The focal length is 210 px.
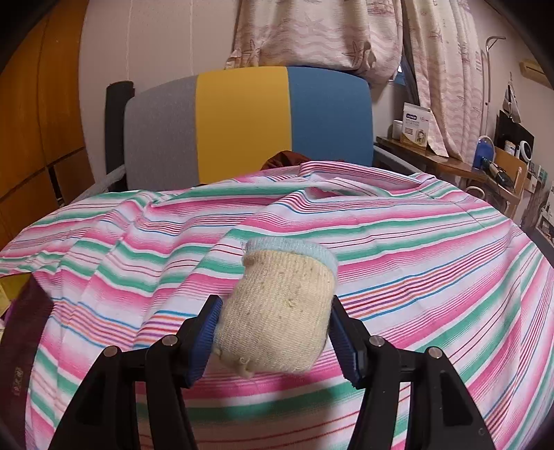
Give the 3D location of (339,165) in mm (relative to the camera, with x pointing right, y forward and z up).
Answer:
(123, 359, 140)

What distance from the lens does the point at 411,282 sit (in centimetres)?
19.0

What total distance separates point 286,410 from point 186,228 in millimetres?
251

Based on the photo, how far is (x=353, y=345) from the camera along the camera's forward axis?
72mm

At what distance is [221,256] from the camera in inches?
8.21

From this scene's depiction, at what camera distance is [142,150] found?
0.742 meters

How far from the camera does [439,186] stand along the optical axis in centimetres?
45.7

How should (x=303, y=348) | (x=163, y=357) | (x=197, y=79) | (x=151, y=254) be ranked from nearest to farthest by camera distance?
(x=163, y=357), (x=303, y=348), (x=151, y=254), (x=197, y=79)

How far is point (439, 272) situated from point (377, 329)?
0.424 ft

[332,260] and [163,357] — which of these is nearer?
[163,357]

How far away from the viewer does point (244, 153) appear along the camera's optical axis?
77.7cm

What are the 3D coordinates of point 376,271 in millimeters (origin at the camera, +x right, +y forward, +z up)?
(112, 206, -33)

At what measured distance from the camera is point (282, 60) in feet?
2.256

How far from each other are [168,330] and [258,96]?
33.25 inches

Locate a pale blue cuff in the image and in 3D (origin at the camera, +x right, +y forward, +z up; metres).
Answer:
[291,247], at (0.010, 0.112, -0.003)

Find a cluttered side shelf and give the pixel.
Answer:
(485, 163)

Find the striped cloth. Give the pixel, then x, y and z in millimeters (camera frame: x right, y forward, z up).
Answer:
[416, 277], at (161, 196, -40)

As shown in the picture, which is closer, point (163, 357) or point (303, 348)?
point (163, 357)

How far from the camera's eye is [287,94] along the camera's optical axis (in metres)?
0.694

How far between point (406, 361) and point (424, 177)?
2.164ft
